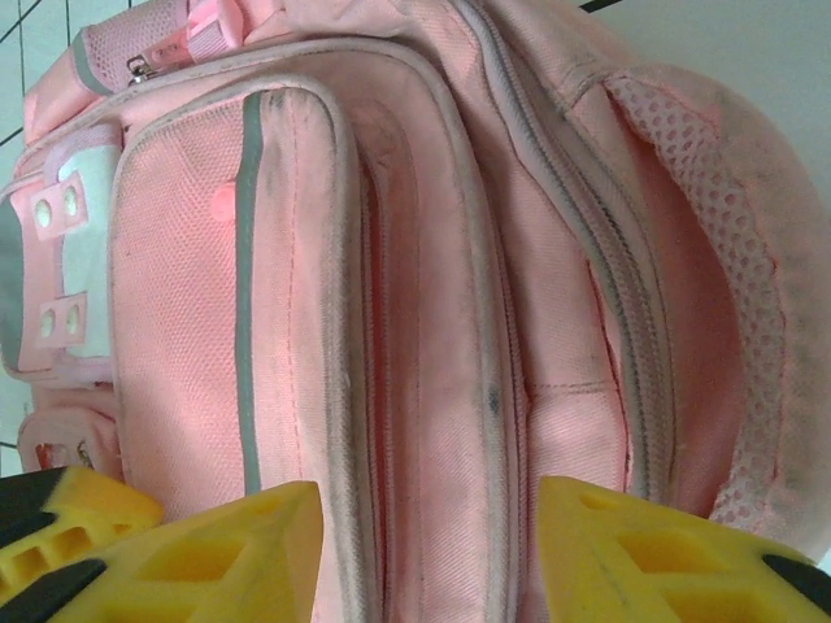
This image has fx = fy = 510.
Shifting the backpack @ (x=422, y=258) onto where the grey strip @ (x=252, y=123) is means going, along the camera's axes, 6cm to the left, 5cm up and 4cm forward.
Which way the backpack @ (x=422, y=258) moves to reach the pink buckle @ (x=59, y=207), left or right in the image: left.
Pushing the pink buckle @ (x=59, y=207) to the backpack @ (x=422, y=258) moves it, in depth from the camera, closer
